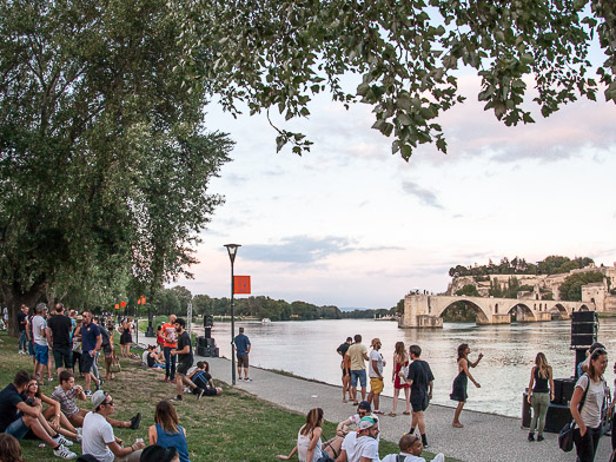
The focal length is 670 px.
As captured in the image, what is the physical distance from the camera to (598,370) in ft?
22.1

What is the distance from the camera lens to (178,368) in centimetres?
1518

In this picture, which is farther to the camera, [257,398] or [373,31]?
[257,398]

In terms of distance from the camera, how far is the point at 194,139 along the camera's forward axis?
70.4 feet

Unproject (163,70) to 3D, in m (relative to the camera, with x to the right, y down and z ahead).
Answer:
(-4.38, -4.85, 20.28)

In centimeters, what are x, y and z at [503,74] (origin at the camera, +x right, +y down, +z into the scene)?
(144, -115, 497)

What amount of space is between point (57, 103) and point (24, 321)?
290 inches

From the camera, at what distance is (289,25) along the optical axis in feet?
25.3

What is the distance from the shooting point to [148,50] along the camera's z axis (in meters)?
20.3

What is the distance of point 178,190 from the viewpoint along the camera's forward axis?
67.8 ft

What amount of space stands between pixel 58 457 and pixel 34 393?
0.84 metres

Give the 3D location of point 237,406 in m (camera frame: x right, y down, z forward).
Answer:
(-1.52, 3.76, 14.25)

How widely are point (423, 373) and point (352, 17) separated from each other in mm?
6727

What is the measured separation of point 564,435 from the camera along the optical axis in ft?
23.1

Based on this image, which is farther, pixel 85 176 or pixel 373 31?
pixel 85 176

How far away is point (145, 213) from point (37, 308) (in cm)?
695

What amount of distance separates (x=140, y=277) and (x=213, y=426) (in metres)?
11.0

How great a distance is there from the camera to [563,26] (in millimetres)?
7915

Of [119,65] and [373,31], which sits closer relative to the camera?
[373,31]

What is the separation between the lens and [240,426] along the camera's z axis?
38.4ft

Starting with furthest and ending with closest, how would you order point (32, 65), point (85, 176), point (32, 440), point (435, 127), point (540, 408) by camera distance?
1. point (32, 65)
2. point (85, 176)
3. point (540, 408)
4. point (32, 440)
5. point (435, 127)

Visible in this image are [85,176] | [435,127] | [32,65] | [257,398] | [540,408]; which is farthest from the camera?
[32,65]

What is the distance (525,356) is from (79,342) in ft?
115
